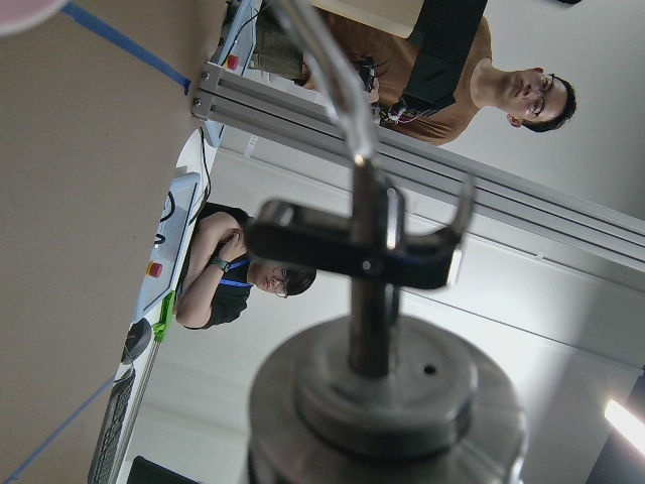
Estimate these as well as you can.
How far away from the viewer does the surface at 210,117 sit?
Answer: Its depth is about 22.5 in.
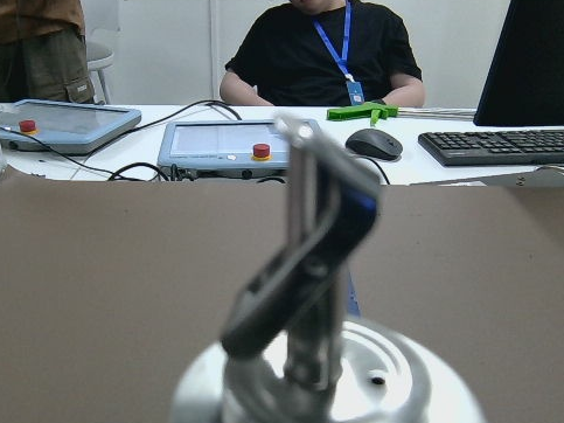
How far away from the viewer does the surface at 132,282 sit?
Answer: Its depth is about 17.4 in.
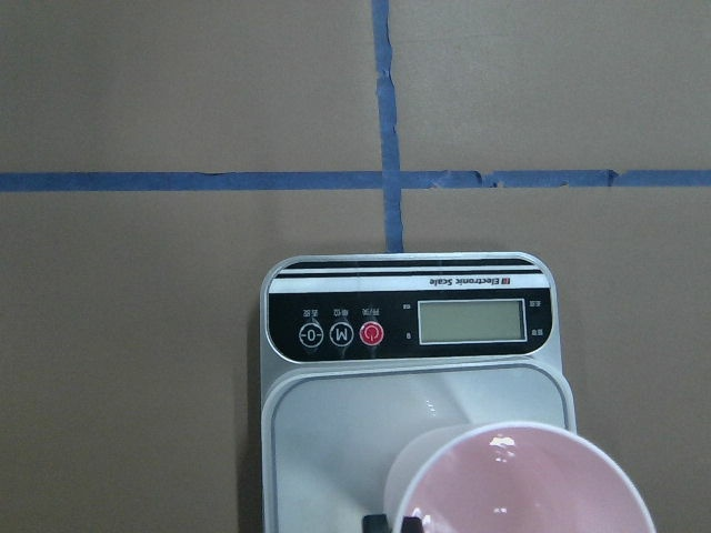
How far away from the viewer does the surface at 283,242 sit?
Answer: Its depth is about 10.7 in.
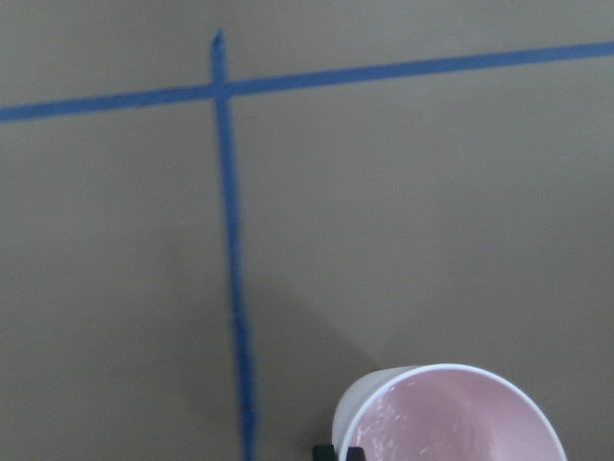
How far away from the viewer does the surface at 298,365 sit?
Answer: Its depth is about 9.9 in.
